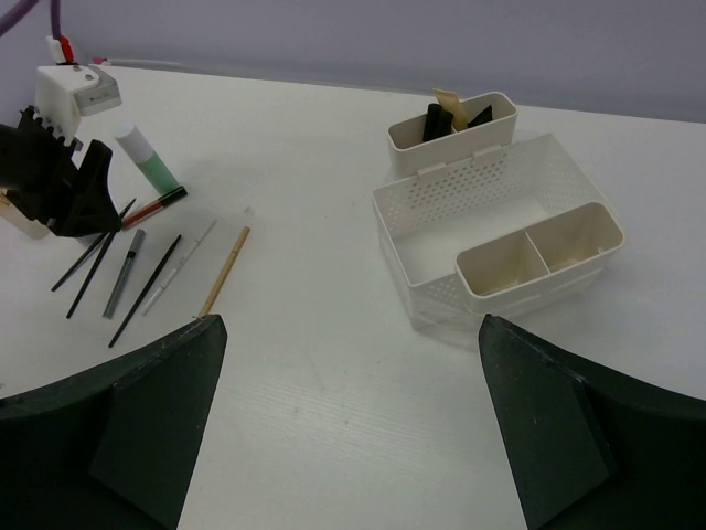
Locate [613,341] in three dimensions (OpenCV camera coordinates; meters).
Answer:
(0.261, 0.077, 0.424)

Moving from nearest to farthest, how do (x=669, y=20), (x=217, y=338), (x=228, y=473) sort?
(x=217, y=338) → (x=228, y=473) → (x=669, y=20)

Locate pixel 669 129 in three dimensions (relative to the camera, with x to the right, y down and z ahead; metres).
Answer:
(0.406, -0.170, 0.545)

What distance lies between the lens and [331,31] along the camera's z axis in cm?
64.0

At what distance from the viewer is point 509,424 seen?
120mm

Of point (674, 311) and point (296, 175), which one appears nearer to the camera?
point (674, 311)

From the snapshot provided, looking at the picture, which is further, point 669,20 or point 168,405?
point 669,20

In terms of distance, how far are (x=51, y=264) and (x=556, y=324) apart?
2.097 ft

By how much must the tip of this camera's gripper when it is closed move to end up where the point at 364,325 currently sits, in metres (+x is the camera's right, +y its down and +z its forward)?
(0.017, 0.046, 0.325)

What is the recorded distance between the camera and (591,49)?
0.541 m

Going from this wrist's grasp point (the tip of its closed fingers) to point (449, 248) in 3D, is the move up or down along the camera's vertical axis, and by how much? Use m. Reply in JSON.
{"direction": "up", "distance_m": 0.037}

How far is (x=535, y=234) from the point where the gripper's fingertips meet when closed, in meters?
0.260

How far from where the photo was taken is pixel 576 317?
44.2 cm

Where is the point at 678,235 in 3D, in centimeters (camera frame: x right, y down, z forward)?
(36.0, -3.0, 46.9)

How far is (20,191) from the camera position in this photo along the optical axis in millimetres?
406

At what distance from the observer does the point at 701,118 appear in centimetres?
56.7

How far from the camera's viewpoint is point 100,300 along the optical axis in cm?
54.4

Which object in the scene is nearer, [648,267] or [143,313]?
[648,267]

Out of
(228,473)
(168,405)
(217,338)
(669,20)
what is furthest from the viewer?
(669,20)

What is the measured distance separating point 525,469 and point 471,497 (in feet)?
1.030

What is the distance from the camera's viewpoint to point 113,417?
81 millimetres

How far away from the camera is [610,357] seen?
417mm

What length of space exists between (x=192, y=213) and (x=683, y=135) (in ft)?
2.105

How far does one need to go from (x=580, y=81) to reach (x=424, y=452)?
51.9 centimetres

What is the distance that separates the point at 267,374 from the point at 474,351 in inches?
8.56

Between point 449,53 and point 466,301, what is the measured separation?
1.363 feet

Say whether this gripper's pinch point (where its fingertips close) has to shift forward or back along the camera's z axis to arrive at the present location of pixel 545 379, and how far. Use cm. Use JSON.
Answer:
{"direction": "back", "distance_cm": 5.3}
